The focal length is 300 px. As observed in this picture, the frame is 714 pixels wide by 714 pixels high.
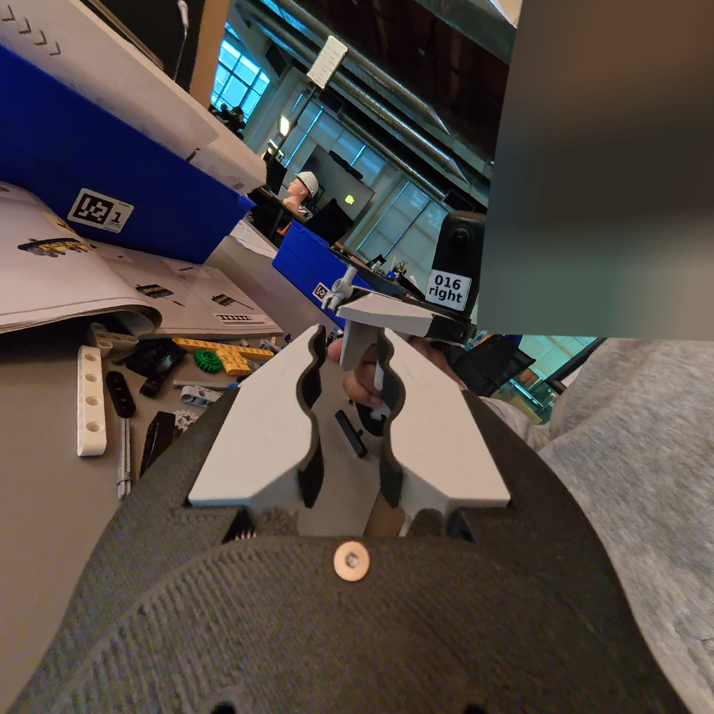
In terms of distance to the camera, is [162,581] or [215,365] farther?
[215,365]

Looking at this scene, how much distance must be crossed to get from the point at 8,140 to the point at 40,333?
124 millimetres

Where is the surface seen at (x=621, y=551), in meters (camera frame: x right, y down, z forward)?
(0.167, 0.122, 0.188)

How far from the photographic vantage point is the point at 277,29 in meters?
4.848

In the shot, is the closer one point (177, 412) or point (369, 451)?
point (177, 412)

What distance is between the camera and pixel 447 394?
0.092m

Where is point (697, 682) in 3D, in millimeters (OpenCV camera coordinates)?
(146, 139, 128)

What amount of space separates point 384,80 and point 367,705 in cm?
573.0

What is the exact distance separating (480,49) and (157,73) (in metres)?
4.359

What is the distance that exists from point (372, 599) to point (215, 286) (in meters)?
0.363

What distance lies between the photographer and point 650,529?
18.1cm

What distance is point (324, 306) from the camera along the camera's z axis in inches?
5.98

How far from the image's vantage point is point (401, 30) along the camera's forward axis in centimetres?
362.3

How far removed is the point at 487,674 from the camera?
39 mm

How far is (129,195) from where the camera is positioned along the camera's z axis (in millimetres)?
250

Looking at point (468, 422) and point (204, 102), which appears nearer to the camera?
point (468, 422)

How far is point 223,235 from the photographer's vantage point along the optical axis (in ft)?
1.189

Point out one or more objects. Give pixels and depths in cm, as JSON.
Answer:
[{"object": "open instruction booklet", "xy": [116, 277], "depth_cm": 18.7}, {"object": "white beam", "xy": [92, 400], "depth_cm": 14.6}, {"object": "blue bin", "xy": [116, 162], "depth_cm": 22.6}, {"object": "grey table", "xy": [47, 541], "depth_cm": 10.4}]
